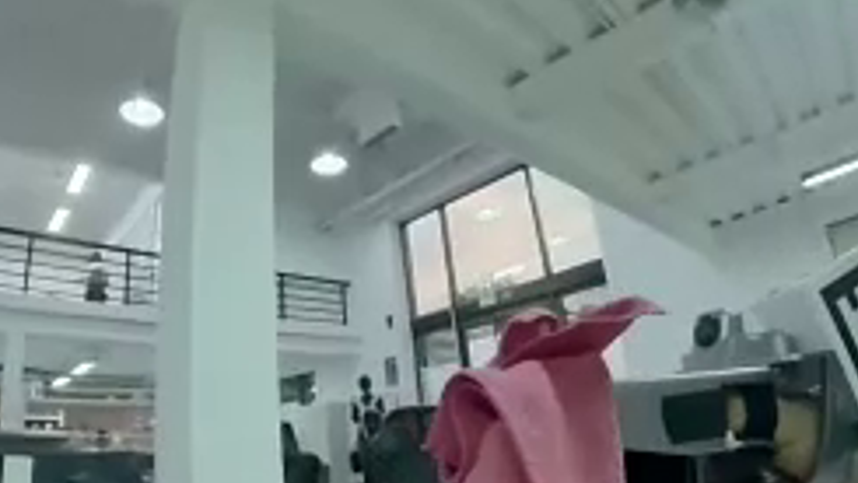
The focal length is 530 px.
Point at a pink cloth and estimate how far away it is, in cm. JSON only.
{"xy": [527, 428], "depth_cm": 17.6}
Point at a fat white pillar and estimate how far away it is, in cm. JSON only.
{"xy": [215, 449], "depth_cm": 102.8}
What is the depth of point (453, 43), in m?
2.264
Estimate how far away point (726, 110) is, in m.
2.877
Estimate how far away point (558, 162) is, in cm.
287.1
